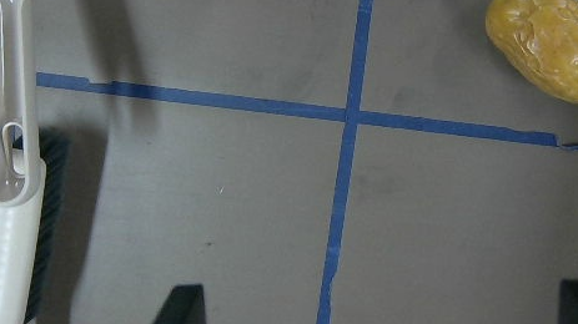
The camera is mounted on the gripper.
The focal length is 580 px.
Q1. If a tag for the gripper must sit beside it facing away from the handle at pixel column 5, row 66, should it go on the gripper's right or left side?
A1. right

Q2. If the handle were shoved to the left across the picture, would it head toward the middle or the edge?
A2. the edge

